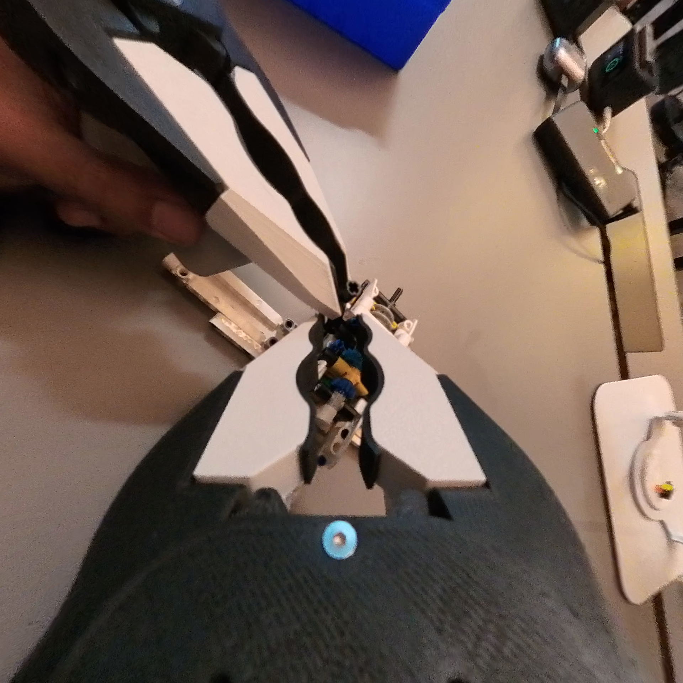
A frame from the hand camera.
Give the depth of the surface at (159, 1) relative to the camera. 3.3in
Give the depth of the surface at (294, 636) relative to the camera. 1.6in
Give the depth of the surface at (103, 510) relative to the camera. 5.8in
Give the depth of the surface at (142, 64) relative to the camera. 3.0in
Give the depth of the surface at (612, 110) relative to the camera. 14.9in
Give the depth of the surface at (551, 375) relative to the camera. 11.5in
